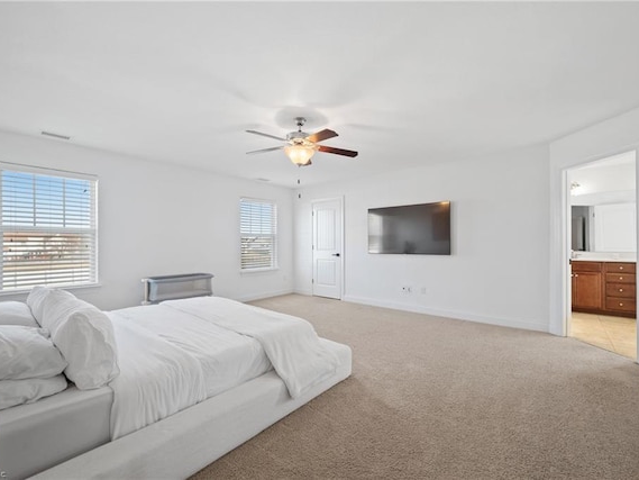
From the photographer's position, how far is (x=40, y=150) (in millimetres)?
3758

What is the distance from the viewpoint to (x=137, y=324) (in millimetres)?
2491

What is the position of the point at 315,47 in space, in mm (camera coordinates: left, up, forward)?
(26, 1267, 1978)

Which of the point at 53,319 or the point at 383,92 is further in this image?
the point at 383,92

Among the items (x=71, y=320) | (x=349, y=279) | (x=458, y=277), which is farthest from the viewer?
(x=349, y=279)

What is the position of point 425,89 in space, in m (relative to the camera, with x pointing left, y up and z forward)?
(-0.89, 1.26, 2.49)

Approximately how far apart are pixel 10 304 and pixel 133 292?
2.28 m

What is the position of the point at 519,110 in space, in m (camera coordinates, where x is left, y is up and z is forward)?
(-1.97, 1.27, 2.90)

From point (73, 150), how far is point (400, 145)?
169 inches

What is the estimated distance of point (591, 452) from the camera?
1711mm

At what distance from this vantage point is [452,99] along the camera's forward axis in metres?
2.67

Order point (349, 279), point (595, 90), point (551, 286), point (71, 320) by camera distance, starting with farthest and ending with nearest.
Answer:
point (349, 279)
point (551, 286)
point (595, 90)
point (71, 320)

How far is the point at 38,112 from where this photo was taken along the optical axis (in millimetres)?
3000

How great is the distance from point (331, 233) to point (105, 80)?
4.59 metres

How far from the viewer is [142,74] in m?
2.32

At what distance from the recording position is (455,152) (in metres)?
4.29

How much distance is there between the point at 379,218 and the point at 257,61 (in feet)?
12.6

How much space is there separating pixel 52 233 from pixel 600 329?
23.8ft

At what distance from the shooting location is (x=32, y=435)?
1.30 metres

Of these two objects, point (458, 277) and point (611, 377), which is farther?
point (458, 277)

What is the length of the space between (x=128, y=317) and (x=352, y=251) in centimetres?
412

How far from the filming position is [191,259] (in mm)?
5188

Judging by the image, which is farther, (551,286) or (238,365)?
(551,286)
